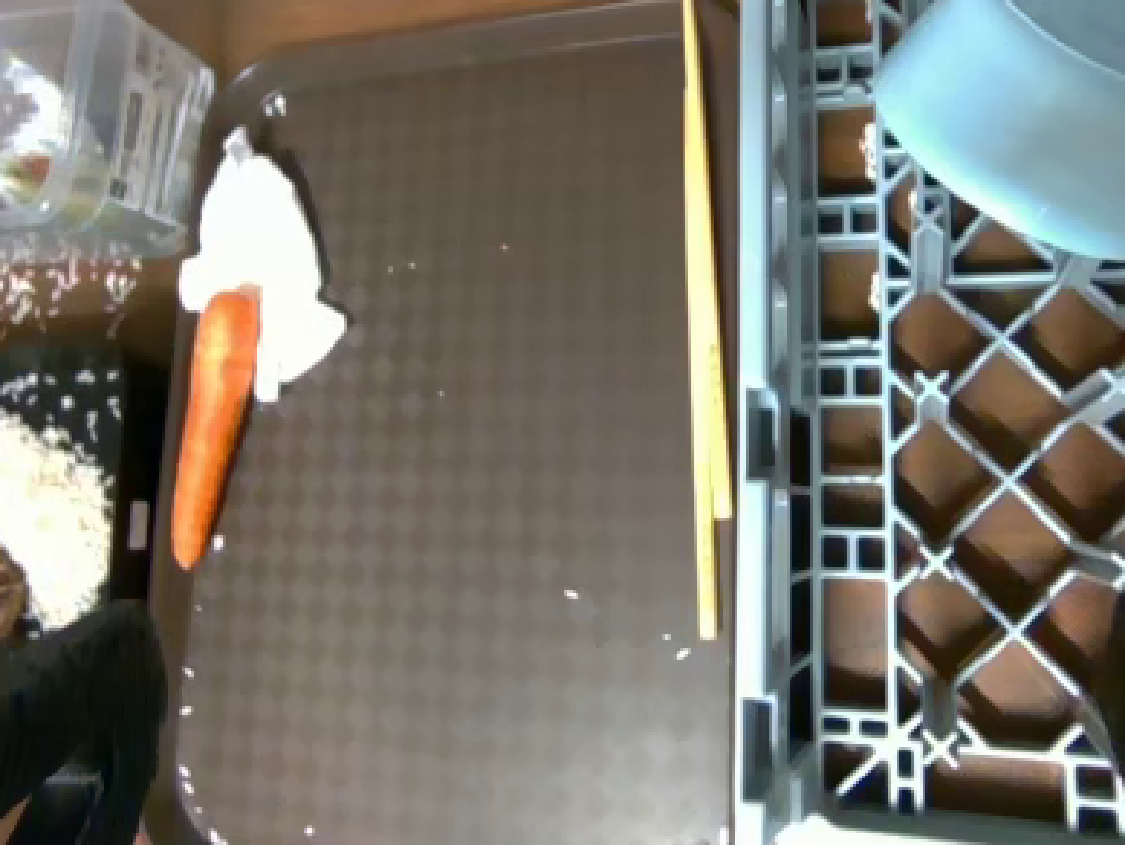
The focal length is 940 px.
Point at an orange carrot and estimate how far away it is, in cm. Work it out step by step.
Pixel: (232, 316)
Edge pixels: (193, 569), (232, 294)
Size in pixels = √((232 - 193)² + (569 - 294)²) = 278 px
Physical size ≈ 13.7 cm
Distance from the camera = focal length × physical size / size in pixels = 940 × 13.7 / 278 = 46.3 cm
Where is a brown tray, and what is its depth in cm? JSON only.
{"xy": [449, 684], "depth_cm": 41.5}
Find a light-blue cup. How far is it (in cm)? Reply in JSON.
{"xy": [1059, 94], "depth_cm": 26.6}
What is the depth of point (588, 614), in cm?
40.1
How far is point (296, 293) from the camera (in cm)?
46.7
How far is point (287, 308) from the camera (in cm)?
46.5
